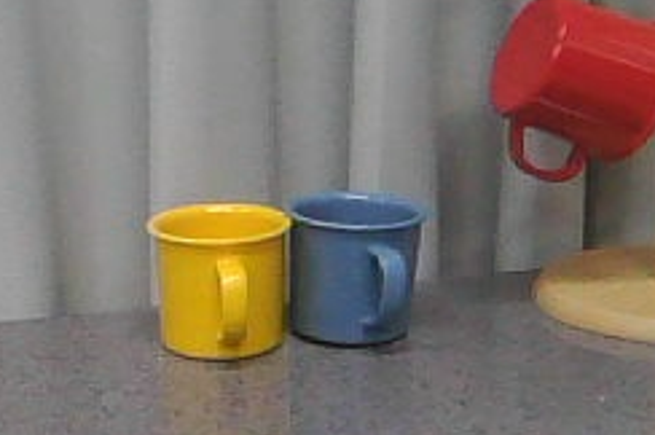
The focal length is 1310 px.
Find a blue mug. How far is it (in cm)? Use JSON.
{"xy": [353, 237], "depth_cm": 67.8}
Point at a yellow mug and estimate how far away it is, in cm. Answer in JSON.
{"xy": [221, 251], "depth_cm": 66.4}
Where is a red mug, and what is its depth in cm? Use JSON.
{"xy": [586, 71], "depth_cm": 65.9}
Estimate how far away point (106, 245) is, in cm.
78.0
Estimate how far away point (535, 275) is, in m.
0.817
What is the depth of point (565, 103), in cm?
66.7
